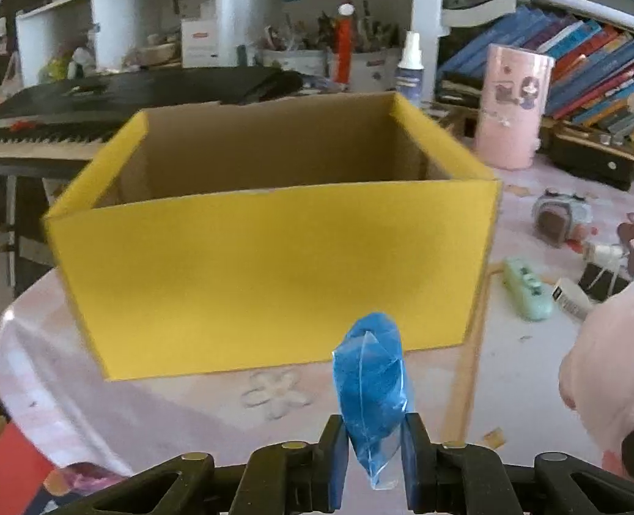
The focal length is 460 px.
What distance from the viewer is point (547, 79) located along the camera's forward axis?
48.6cm

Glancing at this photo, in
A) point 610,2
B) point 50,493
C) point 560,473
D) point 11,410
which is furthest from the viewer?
point 50,493

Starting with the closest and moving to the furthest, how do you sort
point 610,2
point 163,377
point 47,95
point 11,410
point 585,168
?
point 163,377
point 11,410
point 585,168
point 610,2
point 47,95

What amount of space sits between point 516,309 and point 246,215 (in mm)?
212

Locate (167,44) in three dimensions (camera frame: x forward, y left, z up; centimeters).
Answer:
(98.5, 37.4, 52.1)

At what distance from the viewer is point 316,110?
1.276 ft

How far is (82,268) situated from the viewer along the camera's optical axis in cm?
21.7

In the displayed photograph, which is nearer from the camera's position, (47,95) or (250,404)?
(250,404)

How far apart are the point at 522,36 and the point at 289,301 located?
637 millimetres

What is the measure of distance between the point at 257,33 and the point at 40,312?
2.555 ft

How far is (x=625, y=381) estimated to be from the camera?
0.432 ft

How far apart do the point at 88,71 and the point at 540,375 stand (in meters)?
1.204

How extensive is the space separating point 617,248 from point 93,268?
0.388m

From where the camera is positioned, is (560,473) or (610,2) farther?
(610,2)

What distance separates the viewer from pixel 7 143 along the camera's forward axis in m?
0.769

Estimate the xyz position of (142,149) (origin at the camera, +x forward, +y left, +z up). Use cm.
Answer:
(36.5, 15.0, 9.4)

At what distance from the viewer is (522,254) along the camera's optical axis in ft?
1.229

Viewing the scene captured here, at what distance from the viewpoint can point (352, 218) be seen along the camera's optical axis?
0.725 feet

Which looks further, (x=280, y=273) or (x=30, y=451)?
(x=30, y=451)

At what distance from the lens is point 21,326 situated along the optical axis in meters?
0.319

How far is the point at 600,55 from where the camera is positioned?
0.579 metres

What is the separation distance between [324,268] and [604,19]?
2.141 feet

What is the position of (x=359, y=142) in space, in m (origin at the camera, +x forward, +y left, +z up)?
(0.408, -0.037, 0.105)
